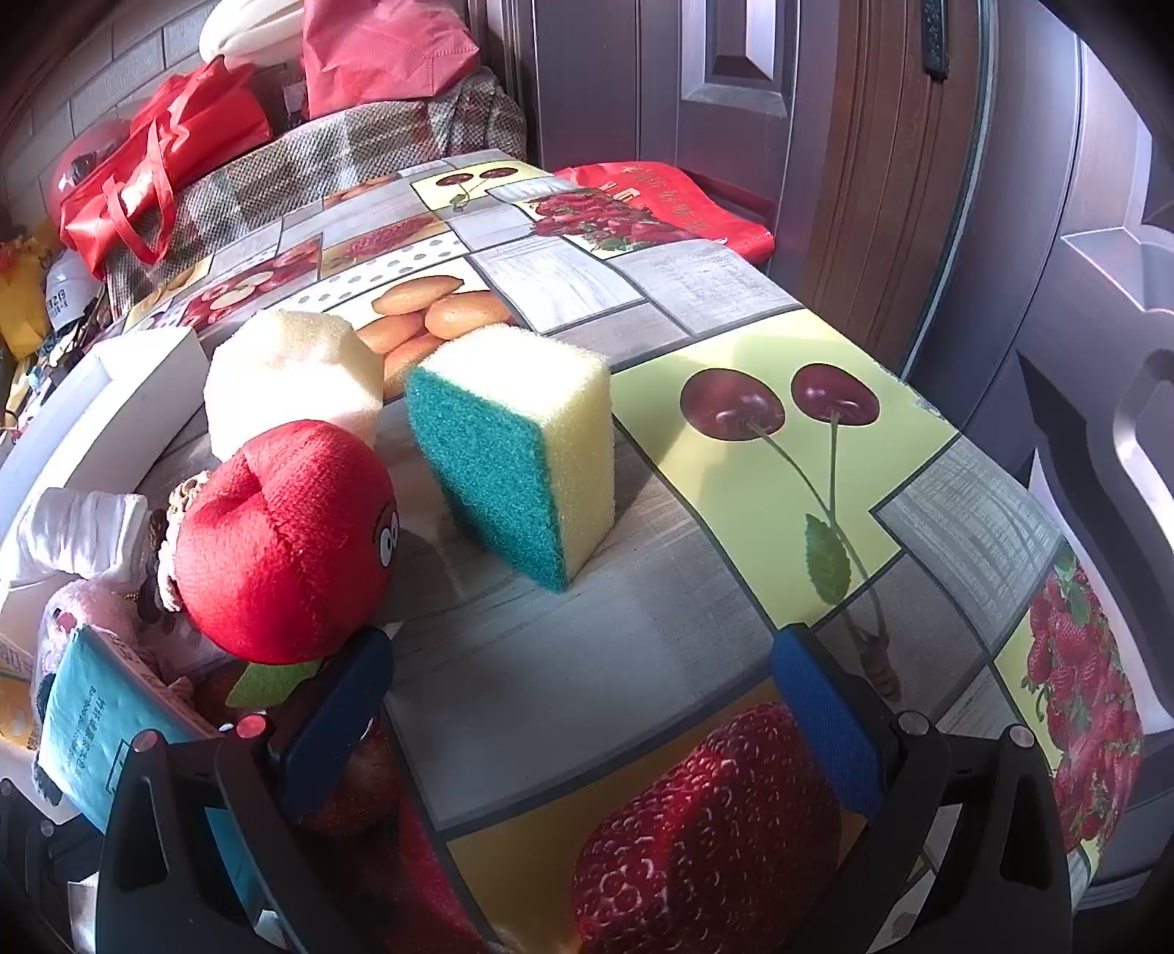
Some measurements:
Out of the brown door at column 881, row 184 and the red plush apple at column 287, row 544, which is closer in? The red plush apple
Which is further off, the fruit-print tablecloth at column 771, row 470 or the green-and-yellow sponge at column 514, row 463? The fruit-print tablecloth
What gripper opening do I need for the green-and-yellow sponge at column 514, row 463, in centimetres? 4.7 cm
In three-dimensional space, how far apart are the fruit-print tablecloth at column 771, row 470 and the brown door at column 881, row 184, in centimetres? 25.4 cm
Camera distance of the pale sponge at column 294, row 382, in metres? 0.103 m
